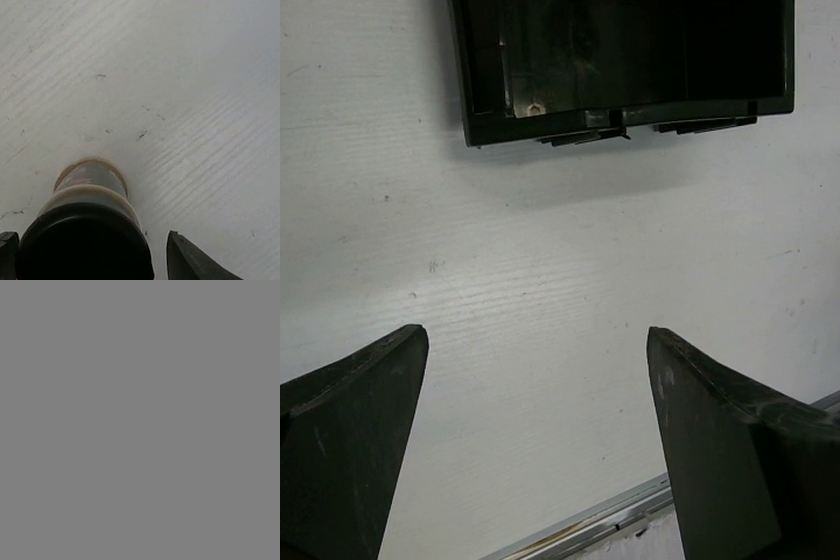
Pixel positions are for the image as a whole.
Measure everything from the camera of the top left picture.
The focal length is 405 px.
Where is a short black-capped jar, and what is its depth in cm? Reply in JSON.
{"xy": [86, 267], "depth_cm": 11.8}
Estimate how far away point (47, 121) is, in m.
0.210
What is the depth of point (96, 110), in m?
0.209
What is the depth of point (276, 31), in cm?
20.1
